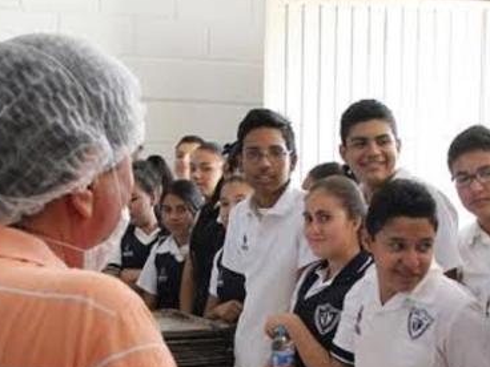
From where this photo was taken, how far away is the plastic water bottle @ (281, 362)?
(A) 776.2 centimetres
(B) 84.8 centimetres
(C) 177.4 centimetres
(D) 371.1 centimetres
D
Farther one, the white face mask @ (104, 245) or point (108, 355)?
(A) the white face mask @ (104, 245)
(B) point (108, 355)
A
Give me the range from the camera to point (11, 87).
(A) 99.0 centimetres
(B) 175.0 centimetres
B
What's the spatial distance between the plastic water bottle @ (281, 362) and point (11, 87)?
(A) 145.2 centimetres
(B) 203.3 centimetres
B
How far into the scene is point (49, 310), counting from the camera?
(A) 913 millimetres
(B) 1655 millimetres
B
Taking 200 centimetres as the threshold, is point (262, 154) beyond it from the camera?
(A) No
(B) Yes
B
